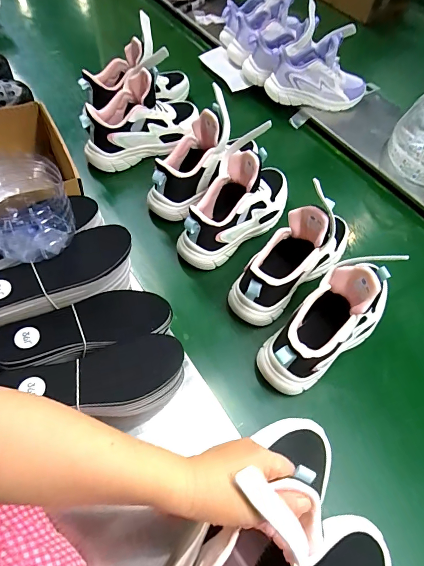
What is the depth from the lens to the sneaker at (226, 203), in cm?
62.0
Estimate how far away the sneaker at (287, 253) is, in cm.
54.5
